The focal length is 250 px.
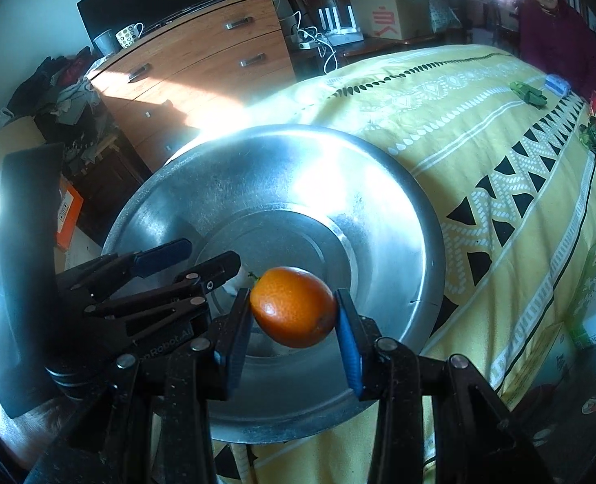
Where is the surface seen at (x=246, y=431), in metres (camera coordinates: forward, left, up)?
(0.100, 0.026, -0.098)

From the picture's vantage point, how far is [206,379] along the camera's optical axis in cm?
6.7

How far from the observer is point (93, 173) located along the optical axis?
77.8cm

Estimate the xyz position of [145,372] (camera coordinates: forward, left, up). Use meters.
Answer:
(0.064, 0.050, -0.044)

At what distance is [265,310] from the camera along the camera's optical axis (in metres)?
0.102

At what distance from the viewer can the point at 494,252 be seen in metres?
0.202

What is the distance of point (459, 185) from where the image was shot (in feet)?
0.848

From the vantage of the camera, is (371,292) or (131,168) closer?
(371,292)

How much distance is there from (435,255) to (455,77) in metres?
0.540

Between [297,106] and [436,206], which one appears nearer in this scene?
[436,206]

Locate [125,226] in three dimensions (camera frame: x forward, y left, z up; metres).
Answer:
(0.200, 0.165, 0.014)

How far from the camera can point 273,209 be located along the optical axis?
283 millimetres

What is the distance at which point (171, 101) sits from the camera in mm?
774

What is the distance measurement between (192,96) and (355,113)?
755mm

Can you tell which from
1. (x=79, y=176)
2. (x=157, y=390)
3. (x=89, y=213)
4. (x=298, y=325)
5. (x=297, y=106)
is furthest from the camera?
(x=89, y=213)

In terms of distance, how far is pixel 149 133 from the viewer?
81.5 centimetres

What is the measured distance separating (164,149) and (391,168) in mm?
1001

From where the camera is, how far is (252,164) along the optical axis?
0.263 meters

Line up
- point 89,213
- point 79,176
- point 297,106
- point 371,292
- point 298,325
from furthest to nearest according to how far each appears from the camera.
1. point 89,213
2. point 79,176
3. point 297,106
4. point 371,292
5. point 298,325

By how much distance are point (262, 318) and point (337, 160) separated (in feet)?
0.621

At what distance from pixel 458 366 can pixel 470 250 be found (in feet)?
0.639

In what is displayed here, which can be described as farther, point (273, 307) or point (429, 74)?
point (429, 74)

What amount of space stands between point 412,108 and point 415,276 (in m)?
0.349
